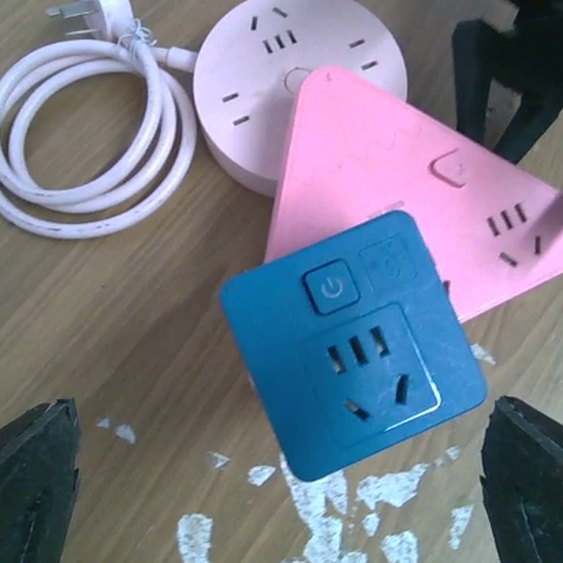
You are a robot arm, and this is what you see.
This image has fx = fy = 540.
If the items were listed from top to bottom as they appear in the image, would the round pink power strip come after the blue plug?
no
Suppose a cable pulls the blue plug and the socket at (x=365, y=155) toward the lens at the same speed. Does the socket arrive first?
no
Scanning this photo from top to bottom, which do you reach first, the round pink power strip or the blue plug?
the round pink power strip
Suppose the socket were placed in the blue plug's spot. Would it appear larger in the camera image than it does now?
yes
